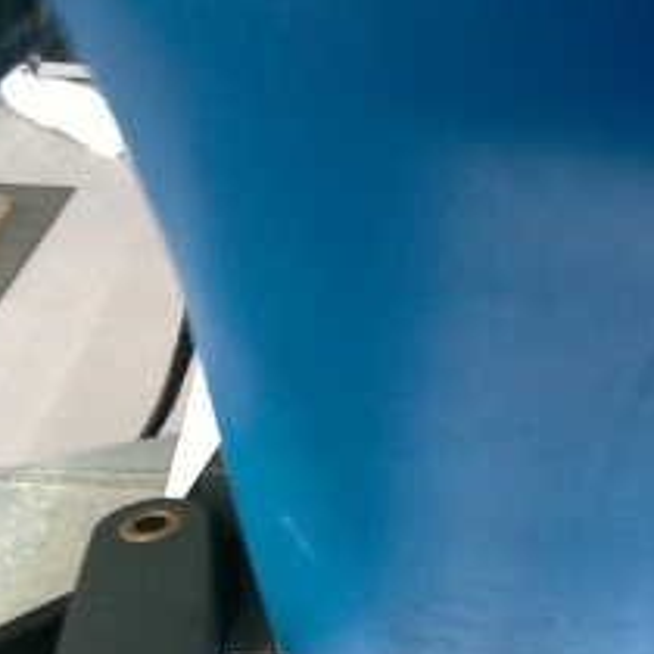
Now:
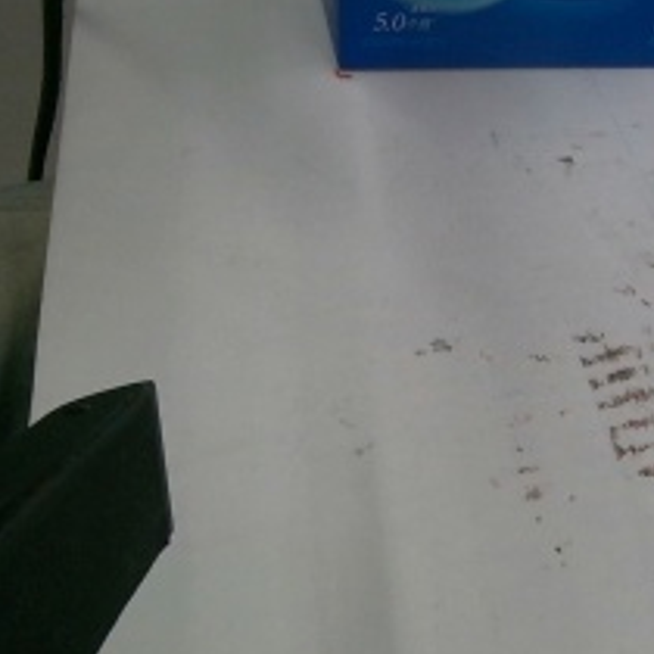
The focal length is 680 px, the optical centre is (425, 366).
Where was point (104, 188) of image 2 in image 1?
hidden
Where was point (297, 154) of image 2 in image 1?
hidden
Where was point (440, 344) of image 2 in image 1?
out of view
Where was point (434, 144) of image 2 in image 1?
out of view
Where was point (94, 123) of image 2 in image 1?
[220, 441]
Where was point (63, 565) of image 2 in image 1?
on the gripper
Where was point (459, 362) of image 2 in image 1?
out of view
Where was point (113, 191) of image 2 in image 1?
hidden
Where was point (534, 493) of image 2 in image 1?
out of view
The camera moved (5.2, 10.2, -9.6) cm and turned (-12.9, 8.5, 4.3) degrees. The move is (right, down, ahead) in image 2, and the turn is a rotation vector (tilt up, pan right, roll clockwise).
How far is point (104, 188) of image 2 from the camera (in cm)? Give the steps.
Same point in image 1: hidden, so can't triangulate
Estimated depth ≈ 31.8 cm
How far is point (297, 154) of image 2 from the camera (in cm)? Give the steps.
Same point in image 1: hidden, so can't triangulate
Estimated depth ≈ 34.4 cm
